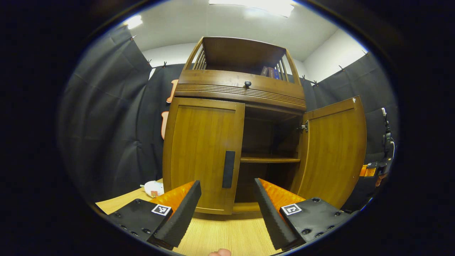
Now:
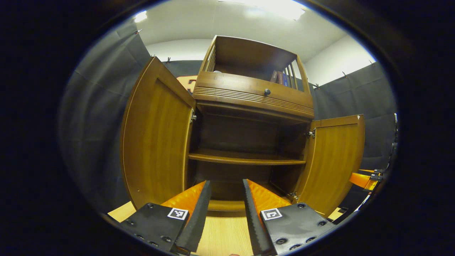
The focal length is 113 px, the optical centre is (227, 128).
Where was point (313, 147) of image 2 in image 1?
[307, 142]
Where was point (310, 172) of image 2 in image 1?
[305, 171]
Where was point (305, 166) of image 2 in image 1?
[300, 164]
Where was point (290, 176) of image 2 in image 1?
[285, 177]
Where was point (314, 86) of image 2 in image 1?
[312, 83]
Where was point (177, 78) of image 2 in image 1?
[172, 81]
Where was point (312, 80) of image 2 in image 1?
[310, 77]
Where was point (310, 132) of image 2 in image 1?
[303, 125]
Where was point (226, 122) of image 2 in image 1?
hidden
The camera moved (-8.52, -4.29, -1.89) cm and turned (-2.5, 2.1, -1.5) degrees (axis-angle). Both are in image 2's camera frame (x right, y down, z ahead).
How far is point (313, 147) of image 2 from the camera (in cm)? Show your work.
In image 1: (307, 142)
Lens distortion: too large to triangulate
Depth by eye ~ 40.4 cm
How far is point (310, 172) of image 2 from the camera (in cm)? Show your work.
In image 1: (305, 171)
Lens distortion: too large to triangulate
Depth by eye ~ 37.6 cm
